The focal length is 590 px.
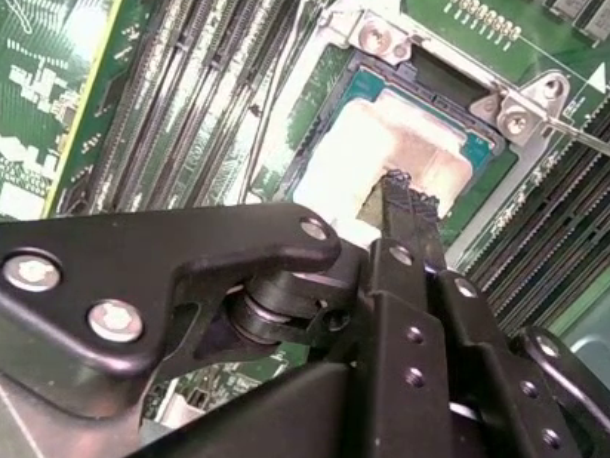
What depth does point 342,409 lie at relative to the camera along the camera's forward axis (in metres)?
0.08

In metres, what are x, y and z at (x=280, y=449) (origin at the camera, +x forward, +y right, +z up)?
(0.069, -0.003, -0.026)

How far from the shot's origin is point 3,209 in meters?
0.20

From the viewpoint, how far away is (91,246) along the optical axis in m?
0.08

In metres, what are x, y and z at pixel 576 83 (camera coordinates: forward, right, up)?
(0.161, 0.076, 0.041)

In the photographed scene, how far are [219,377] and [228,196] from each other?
0.261 ft

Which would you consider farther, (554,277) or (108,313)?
(554,277)

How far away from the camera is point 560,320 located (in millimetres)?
200

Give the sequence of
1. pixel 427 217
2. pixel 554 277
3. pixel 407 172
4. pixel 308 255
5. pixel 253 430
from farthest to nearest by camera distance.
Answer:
pixel 554 277, pixel 407 172, pixel 427 217, pixel 308 255, pixel 253 430

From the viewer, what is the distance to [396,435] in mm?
69

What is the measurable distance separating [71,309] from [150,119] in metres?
0.11

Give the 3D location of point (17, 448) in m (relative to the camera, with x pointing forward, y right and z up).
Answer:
(0.067, -0.032, -0.025)

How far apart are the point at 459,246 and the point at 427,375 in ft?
0.37

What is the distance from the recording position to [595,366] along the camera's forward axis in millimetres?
187

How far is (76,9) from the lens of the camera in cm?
16.5

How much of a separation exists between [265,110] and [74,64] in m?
0.06

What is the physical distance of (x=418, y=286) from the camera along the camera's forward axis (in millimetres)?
111

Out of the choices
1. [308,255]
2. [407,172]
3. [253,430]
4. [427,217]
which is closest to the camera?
[253,430]

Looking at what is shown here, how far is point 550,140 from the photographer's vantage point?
17.0 centimetres

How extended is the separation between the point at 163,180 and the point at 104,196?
19 millimetres

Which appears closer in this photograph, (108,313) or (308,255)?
(108,313)

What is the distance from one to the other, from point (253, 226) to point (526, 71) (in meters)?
0.10

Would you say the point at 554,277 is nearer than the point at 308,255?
No
